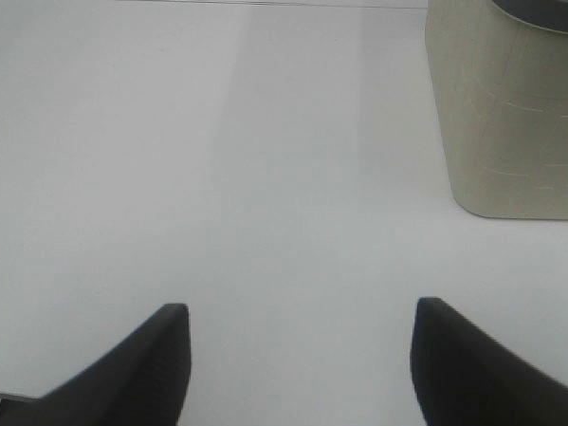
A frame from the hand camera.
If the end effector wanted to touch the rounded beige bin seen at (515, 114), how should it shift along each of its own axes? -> Right 153 mm, up 18 mm, forward 224 mm
